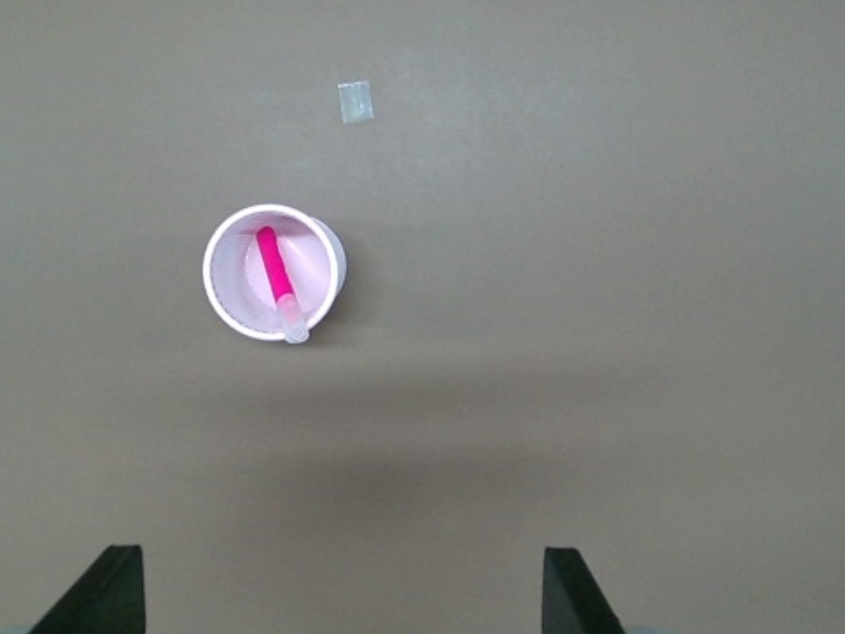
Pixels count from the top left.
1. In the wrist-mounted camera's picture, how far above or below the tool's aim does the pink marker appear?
Up 3.0cm
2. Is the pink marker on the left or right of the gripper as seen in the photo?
Left
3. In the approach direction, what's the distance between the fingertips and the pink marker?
Approx. 28.7cm
